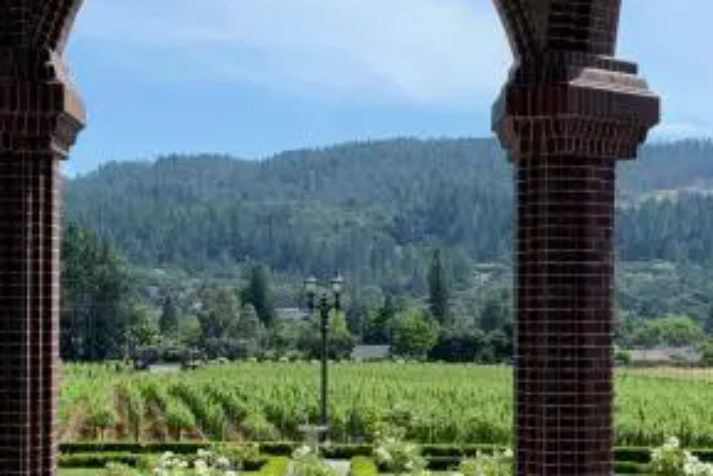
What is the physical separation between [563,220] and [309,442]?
1685 centimetres

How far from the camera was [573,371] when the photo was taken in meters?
8.90

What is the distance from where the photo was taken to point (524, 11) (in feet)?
29.9

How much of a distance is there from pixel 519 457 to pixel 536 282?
1.11 metres

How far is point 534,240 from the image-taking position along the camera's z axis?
900 centimetres

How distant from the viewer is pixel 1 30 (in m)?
8.96

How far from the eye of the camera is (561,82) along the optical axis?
29.2 feet

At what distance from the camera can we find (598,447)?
8.95 meters

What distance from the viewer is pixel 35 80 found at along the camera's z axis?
8.91 meters

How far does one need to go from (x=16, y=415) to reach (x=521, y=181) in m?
3.48

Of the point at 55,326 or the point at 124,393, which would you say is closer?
the point at 55,326

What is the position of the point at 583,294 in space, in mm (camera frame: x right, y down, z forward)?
(1408, 356, 8953)

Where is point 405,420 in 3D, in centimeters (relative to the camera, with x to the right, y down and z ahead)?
(125, 464, 3621)

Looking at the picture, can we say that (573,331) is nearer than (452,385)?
Yes

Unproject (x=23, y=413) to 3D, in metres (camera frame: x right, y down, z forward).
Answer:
(-2.09, 1.10, 8.84)

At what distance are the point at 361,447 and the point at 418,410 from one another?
6.75m

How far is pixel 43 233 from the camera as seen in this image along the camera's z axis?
9022mm

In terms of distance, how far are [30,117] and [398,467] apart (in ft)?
59.1

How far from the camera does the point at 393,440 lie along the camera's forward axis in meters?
24.6

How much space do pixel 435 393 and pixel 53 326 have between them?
37704 millimetres
